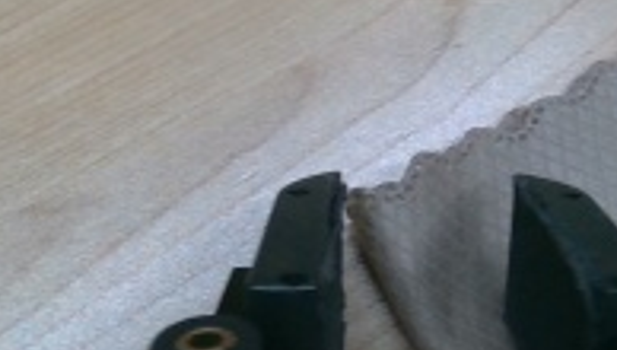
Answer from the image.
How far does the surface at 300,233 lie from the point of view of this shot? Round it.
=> Looks like 8 cm.
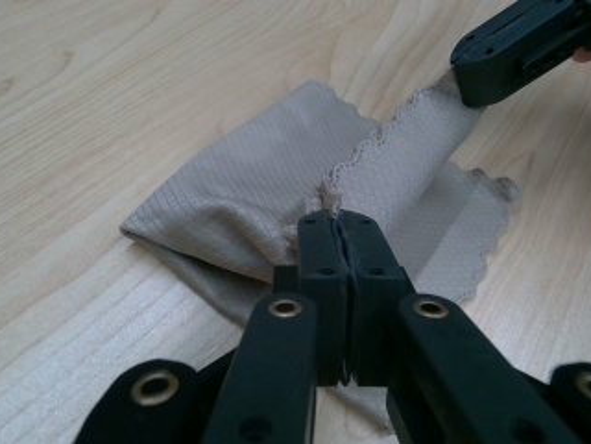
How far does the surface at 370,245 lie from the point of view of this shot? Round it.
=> Looks like 9 cm.
